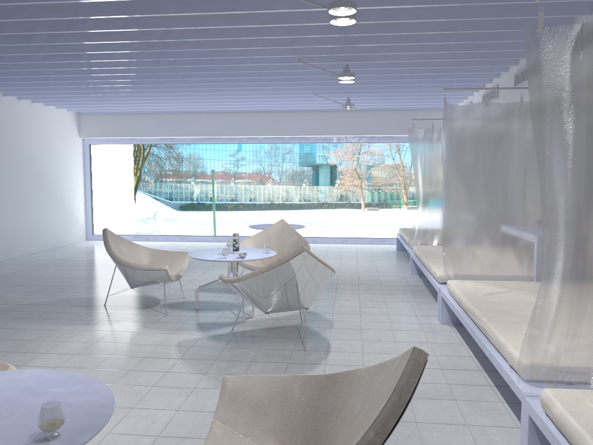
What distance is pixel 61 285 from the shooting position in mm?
5899

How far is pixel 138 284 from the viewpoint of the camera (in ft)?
15.5

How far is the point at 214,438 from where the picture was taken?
1.80 m

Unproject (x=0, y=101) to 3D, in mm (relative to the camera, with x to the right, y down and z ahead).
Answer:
(-4411, -1802, 7662)

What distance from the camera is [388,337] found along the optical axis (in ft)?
13.1

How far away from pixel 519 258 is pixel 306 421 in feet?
10.2

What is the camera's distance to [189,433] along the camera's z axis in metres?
2.49

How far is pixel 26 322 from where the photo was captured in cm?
441

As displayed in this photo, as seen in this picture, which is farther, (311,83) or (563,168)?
(311,83)

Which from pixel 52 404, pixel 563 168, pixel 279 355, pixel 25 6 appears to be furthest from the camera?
pixel 25 6

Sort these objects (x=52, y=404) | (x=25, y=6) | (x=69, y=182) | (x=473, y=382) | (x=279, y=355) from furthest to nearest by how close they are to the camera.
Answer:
(x=69, y=182) > (x=25, y=6) > (x=279, y=355) > (x=473, y=382) > (x=52, y=404)

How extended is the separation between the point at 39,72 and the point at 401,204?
7.38 meters

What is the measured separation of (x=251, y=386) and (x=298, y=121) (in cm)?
782

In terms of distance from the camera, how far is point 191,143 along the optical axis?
980 centimetres

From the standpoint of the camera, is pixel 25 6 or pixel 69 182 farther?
pixel 69 182

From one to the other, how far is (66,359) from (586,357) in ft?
10.3

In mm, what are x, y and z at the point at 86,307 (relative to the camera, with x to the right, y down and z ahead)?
(-2003, 815, 4899)

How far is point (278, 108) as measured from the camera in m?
9.38

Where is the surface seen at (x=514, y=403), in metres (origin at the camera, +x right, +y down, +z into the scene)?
(1.20, 1.00, 2.83)

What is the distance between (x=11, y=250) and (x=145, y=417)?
6.42m

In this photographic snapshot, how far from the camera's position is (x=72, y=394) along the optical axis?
5.49 ft

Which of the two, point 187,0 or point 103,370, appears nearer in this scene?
point 103,370

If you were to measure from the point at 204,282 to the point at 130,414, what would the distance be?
343 centimetres
